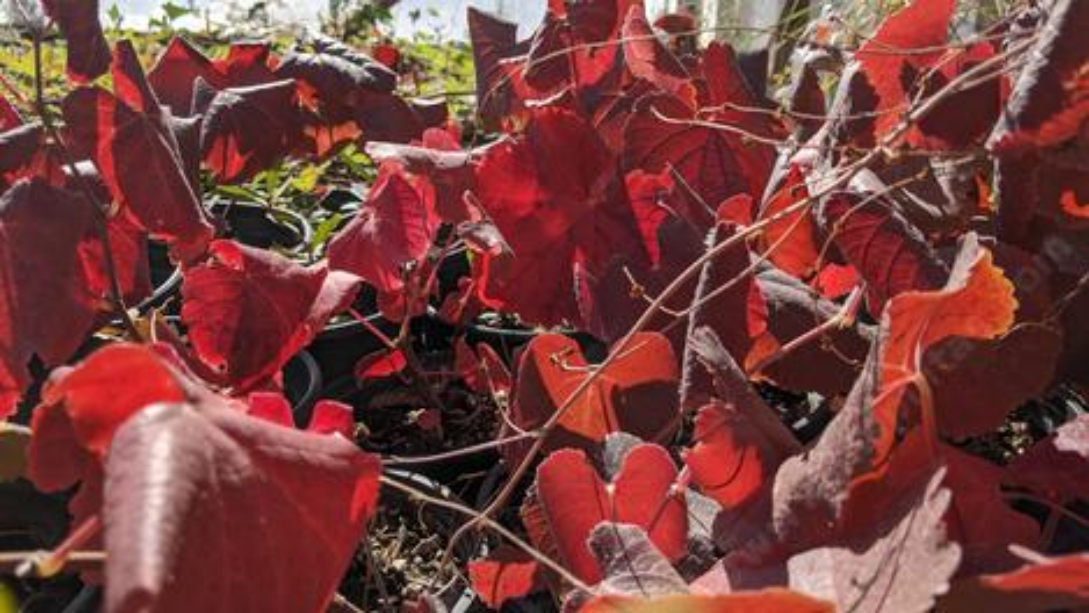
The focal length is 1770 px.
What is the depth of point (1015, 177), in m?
0.880
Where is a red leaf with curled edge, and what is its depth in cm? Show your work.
Location: (888, 395)
Endpoints: (781, 537), (990, 254)
Apparent span = sqrt((990 - 781)^2 + (537 - 254)^2) = 352 px
Physical span ≈ 14.8 cm
Depth = focal length * physical span / apparent span = 1770 * 14.8 / 352 = 74.4 cm
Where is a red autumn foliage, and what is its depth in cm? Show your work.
Location: (256, 309)
Endpoints: (189, 328), (356, 284)
Apparent span = sqrt((356 - 189)^2 + (328 - 284)^2) = 173 px
Physical span ≈ 9.5 cm
Depth = focal length * physical span / apparent span = 1770 * 9.5 / 173 = 97.2 cm
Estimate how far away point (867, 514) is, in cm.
73.9
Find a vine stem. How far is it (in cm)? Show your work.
Location: (714, 254)
Endpoints: (444, 556), (1029, 40)
Apparent span = sqrt((1029 - 444)^2 + (556 - 40)^2) = 780 px
Physical span ≈ 38.5 cm
Depth = focal length * physical span / apparent span = 1770 * 38.5 / 780 = 87.4 cm
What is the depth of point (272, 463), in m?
0.673
